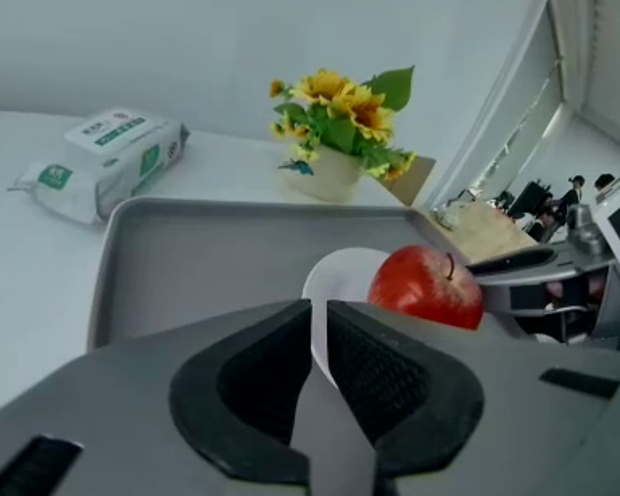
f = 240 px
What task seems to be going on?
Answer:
Probably picking up or placing tray items
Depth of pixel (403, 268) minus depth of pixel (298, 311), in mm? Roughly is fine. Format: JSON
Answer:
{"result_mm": 54}
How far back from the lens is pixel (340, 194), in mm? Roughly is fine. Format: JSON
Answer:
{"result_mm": 328}
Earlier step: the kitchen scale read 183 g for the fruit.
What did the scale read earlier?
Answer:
183 g
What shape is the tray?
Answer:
The tray is rectangular with rounded corners.
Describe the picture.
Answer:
A gripper's black-padded jaws are in front of a grey tray holding a white round item and a red apple, with a pack of wipes and a pot of yellow flowers on the white table behind.
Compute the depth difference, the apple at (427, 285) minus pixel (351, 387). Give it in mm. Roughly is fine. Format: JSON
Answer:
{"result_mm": 45}
